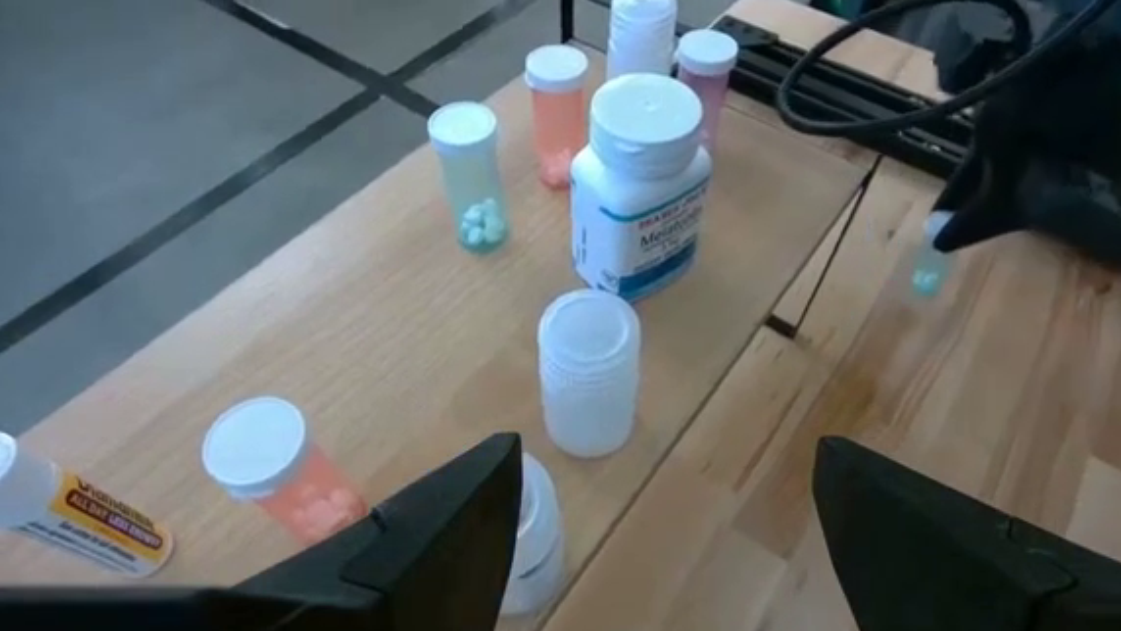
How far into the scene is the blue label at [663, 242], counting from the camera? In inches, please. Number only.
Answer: 10.0
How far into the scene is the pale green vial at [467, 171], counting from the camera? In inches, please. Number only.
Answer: 10.1
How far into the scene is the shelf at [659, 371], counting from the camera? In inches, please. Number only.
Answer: 10.2
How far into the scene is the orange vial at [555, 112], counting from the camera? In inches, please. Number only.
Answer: 11.1
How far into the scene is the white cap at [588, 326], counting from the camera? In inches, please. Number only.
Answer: 7.8
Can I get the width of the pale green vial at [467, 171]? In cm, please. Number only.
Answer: 2.2
